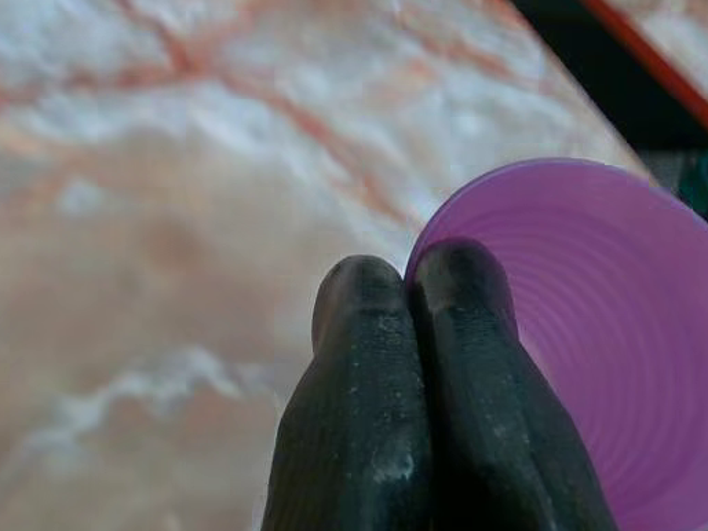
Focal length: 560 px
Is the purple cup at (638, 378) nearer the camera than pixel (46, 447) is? yep
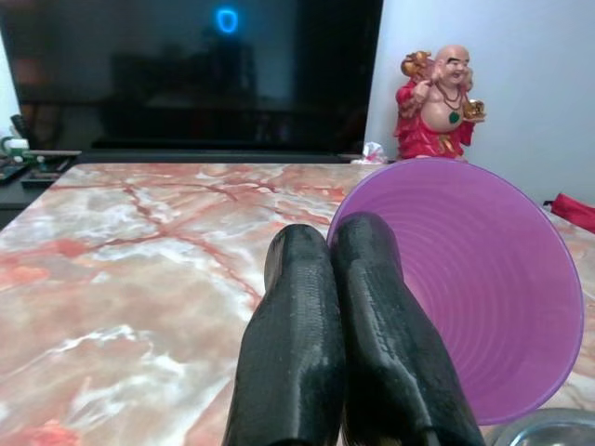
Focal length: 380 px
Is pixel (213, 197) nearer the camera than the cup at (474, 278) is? nope
